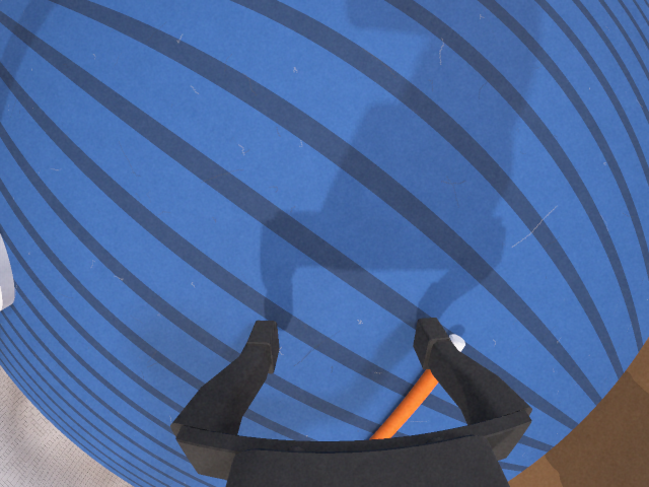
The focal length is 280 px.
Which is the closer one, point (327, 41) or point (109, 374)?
point (327, 41)

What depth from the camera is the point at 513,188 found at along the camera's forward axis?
110mm

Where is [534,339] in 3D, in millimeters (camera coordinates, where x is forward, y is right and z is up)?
(133, 133, -61)

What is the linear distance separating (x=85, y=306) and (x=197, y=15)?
0.185m

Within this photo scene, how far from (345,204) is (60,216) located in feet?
0.573

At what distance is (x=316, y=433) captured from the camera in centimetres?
15.4

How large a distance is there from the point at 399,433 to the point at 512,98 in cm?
20.9

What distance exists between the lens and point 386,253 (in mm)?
120

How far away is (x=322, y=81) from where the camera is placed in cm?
10.1

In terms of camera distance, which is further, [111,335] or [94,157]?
[111,335]

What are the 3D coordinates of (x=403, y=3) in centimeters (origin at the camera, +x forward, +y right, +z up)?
(8.9, 3.5, 10.8)

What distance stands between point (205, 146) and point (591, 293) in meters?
0.247

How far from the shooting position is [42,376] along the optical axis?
166 mm

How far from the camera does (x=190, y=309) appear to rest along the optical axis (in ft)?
0.427

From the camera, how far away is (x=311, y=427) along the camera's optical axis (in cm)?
15.2

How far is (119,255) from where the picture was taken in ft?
0.405

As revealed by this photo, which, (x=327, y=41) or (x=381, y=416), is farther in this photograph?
(x=381, y=416)
